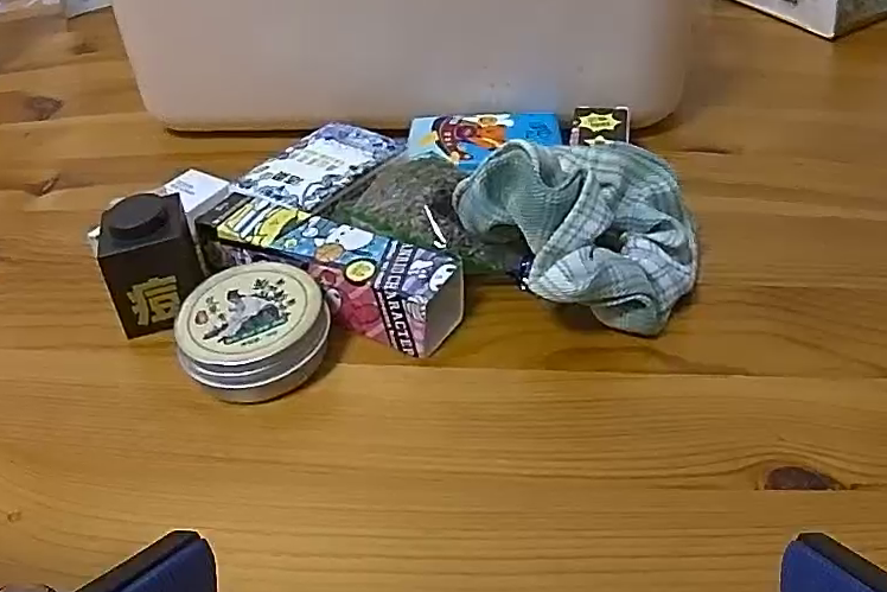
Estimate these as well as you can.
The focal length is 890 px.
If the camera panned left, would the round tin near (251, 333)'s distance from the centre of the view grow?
No.
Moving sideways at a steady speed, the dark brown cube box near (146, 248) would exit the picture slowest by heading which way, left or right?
Right.
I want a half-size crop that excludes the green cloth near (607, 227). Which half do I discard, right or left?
Right.
